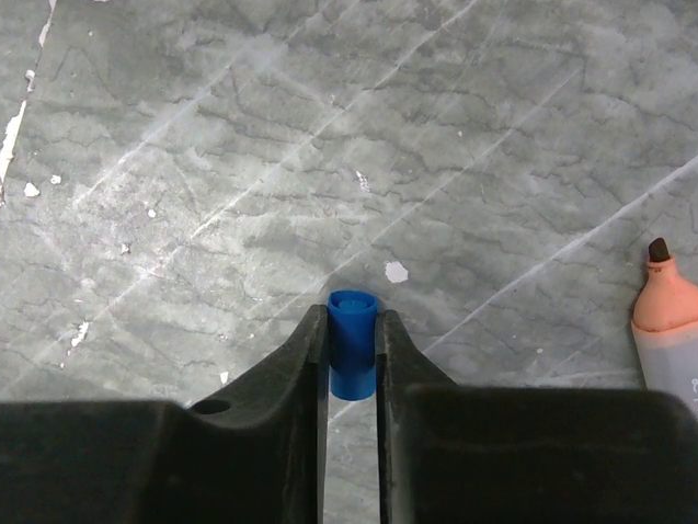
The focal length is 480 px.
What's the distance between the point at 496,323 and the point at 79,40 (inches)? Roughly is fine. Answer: Roughly 6 in
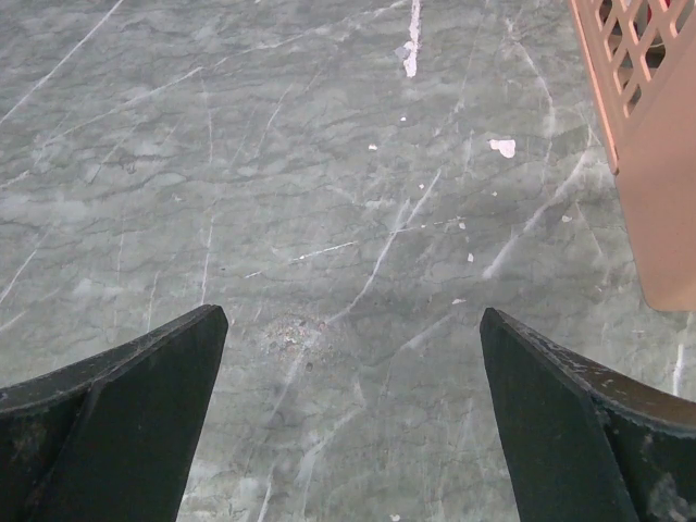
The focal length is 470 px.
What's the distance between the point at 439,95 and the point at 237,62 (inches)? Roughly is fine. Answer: Roughly 5 in
